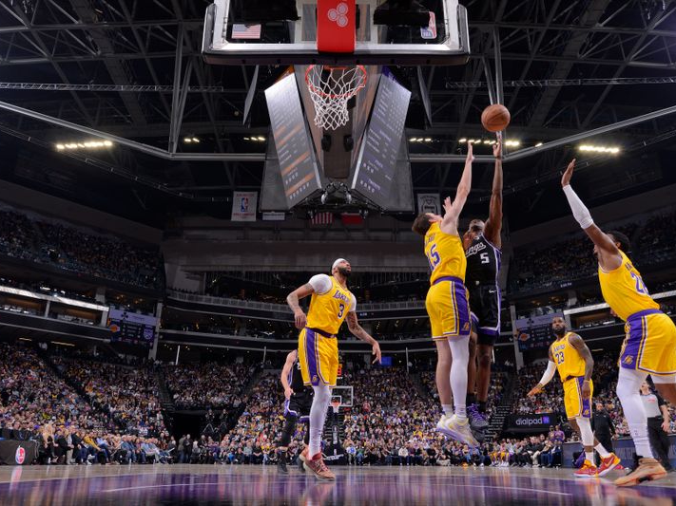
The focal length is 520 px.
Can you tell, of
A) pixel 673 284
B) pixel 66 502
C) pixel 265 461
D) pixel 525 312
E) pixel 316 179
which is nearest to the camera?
pixel 66 502

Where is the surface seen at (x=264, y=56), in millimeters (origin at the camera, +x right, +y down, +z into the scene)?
(-861, -2313, 6074)

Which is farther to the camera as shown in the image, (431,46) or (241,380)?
(241,380)

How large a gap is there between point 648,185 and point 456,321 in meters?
31.8

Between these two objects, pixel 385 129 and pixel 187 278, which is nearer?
pixel 385 129

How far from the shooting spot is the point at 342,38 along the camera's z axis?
236 inches

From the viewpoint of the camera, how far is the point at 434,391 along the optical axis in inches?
1271

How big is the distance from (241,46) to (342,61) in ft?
4.00

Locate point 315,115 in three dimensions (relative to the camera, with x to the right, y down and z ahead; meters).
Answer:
(-0.56, -3.38, 12.67)

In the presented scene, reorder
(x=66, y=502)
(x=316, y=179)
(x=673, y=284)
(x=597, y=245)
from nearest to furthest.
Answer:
(x=66, y=502)
(x=597, y=245)
(x=316, y=179)
(x=673, y=284)

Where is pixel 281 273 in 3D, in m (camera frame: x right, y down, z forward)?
(-4.72, 1.76, 43.48)

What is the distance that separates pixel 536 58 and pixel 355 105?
33.6 feet

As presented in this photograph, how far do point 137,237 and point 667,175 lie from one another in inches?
1353

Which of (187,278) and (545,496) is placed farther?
(187,278)

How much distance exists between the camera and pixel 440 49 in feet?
20.1

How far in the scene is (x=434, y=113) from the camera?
2477cm

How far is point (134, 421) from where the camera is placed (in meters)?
24.1

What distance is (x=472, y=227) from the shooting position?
5.80m

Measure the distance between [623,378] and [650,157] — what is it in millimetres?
29427

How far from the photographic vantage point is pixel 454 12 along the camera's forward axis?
6362mm

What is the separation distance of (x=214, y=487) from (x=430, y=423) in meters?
22.5

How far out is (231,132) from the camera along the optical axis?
26.6 metres

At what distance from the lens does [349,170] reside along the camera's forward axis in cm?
1282
